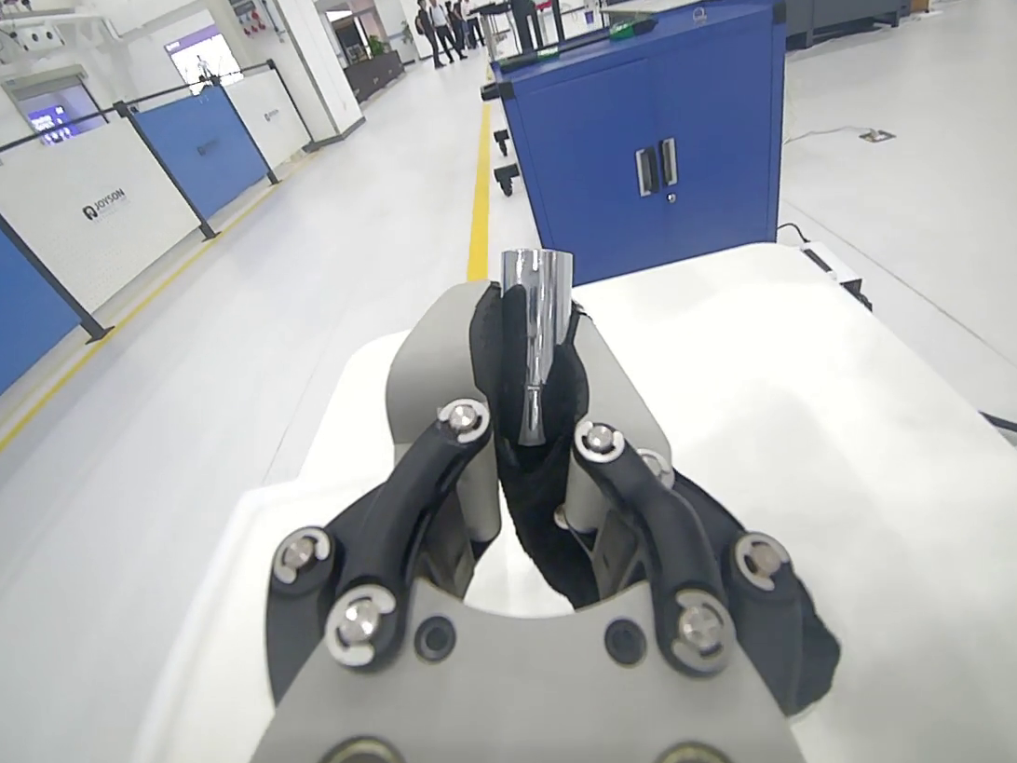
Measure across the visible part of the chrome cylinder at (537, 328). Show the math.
Actual size ≈ 4.7 cm
Edge pixels: (537, 250), (537, 445)
Apparent size = 445 - 250 = 195 px
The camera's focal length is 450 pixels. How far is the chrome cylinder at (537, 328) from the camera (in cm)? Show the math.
Depth = focal length × actual size / apparent size = 450 × 4.7 / 195 = 10.8 cm
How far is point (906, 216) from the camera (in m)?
1.555
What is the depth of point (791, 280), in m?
0.495
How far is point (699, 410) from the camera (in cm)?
39.2
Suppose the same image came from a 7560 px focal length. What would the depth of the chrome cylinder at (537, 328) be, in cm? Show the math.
Depth = focal length × actual size / apparent size = 7560 × 4.7 / 195 = 182.2 cm
